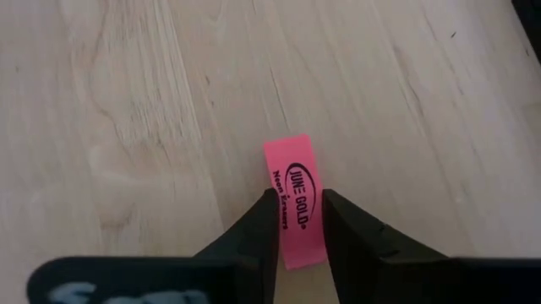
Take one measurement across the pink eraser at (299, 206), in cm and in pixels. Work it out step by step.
Actual span ≈ 4.8 cm
Edge pixels: (288, 139), (309, 264)
Span in the image = sqrt((309 - 288)^2 + (264 - 139)^2) = 127 px
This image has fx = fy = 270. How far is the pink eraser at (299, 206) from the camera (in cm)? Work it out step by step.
Depth = focal length * actual span / span in the image = 270 * 4.8 / 127 = 10.2 cm
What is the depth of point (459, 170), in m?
0.112
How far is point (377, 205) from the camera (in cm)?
10.9
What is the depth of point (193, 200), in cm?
10.8
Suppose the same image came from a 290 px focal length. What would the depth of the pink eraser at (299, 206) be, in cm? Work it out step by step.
Depth = focal length * actual span / span in the image = 290 * 4.8 / 127 = 11.0 cm
